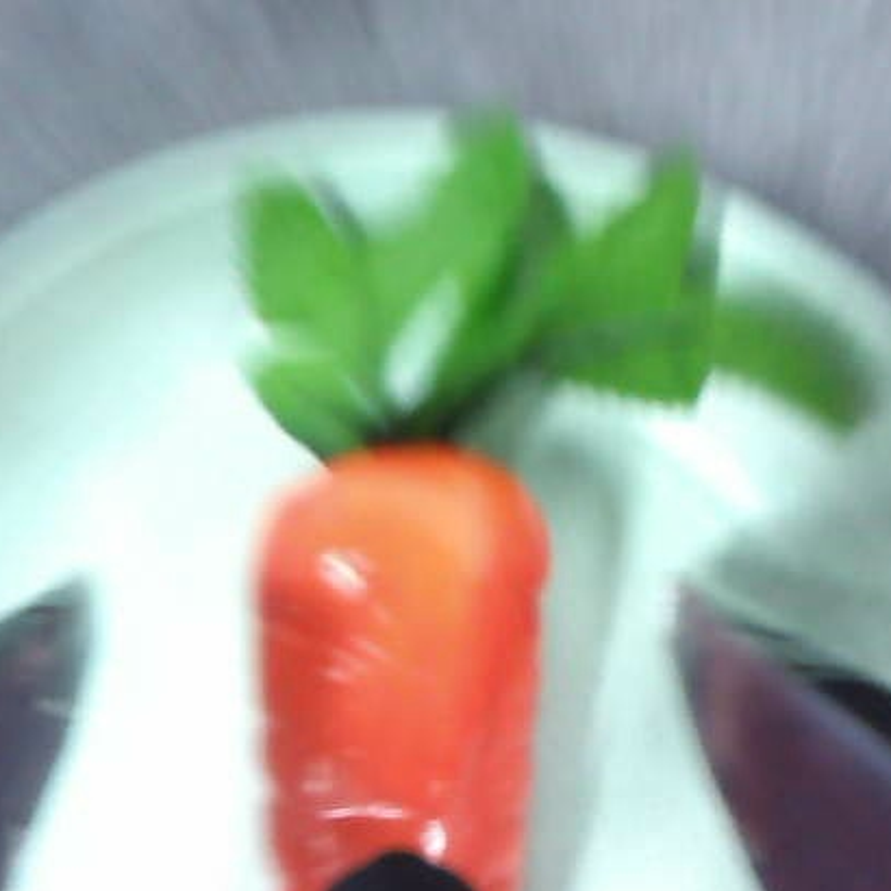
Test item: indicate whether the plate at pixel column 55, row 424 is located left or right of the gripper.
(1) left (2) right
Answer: 1
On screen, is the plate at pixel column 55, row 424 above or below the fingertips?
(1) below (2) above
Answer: 2
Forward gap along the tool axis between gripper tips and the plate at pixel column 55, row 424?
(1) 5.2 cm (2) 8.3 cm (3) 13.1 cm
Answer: 1
